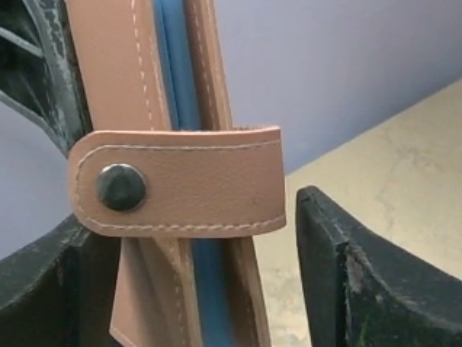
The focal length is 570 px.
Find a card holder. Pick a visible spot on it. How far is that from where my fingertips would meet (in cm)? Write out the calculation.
Where the fingertips would meet: at (208, 199), depth ~ 15.0 cm
Card holder: at (211, 182), depth ~ 11.3 cm
Ahead = object depth - fingertip depth = 11.3 - 15.0 = -3.7 cm
Right of the fingertips ~ 0.1 cm
Down from the fingertips ~ -0.7 cm
Distance = sqrt(ahead**2 + right**2 + down**2) = sqrt((-3.7)**2 + 0.1**2 + (-0.7)**2) = 3.8 cm
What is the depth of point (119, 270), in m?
0.146
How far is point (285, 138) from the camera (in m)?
0.735
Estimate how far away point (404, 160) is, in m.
0.651
